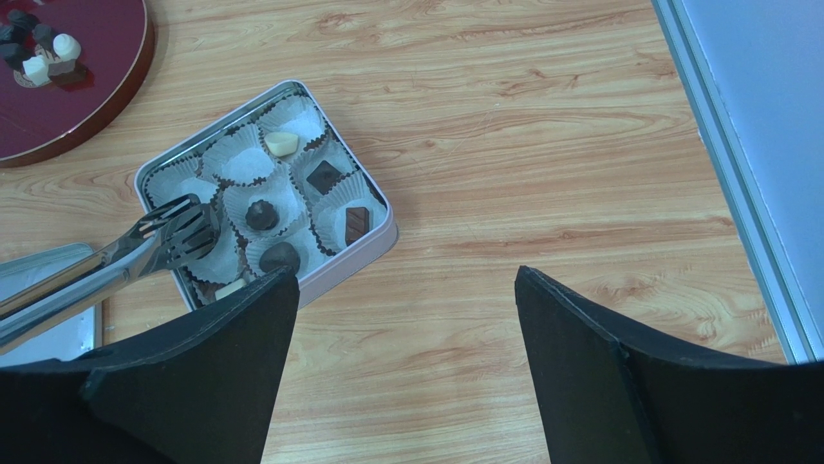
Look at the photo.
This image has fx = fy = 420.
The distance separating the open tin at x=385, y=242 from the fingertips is 22.1 cm.
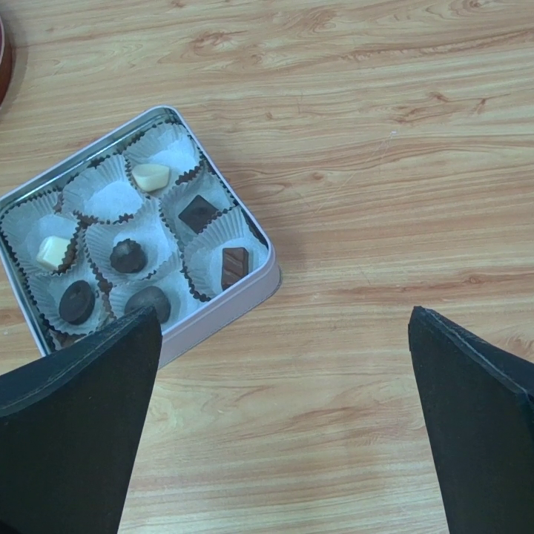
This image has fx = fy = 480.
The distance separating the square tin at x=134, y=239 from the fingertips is 28.1 cm.
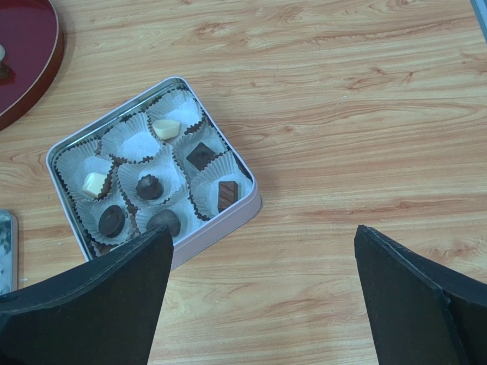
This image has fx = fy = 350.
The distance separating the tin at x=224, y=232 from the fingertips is 23.3 cm.
